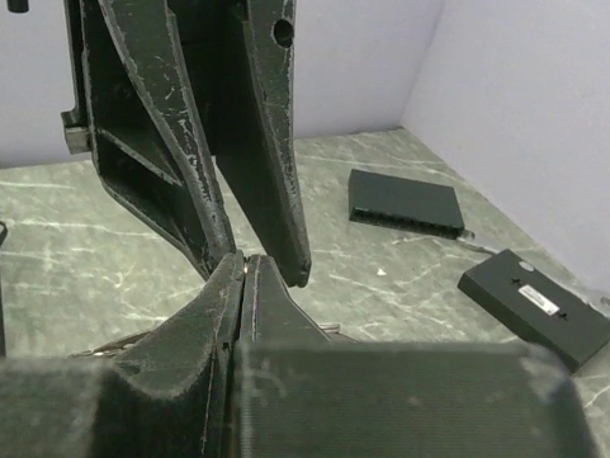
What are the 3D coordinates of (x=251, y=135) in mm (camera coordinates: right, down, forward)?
(-18, -31, 179)

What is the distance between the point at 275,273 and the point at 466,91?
0.863 m

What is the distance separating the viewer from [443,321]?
0.659 m

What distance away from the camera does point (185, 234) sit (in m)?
0.179

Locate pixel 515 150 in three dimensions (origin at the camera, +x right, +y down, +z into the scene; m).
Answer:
(0.317, -0.120, 0.845)

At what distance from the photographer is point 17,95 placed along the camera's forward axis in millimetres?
705

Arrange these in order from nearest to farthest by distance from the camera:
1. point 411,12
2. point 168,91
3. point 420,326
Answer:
point 168,91
point 420,326
point 411,12

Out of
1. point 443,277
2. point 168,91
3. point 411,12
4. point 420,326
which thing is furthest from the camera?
point 411,12

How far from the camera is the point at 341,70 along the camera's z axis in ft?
3.030

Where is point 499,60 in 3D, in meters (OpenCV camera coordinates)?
(0.296, -0.259, 0.846)

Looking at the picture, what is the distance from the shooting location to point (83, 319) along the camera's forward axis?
564 mm

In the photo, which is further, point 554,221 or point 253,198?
point 554,221

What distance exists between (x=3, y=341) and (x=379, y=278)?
0.427 meters

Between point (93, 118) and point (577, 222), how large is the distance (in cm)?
73.9

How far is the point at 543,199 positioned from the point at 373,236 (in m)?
0.263

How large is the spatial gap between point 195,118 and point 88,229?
559mm

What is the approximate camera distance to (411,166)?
3.057 ft

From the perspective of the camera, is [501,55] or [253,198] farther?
[501,55]

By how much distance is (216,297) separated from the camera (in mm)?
110

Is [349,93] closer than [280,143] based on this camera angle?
No

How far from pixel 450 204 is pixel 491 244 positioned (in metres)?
0.079

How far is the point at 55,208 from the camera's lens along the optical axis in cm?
68.7

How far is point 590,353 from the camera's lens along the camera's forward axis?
24.93 inches
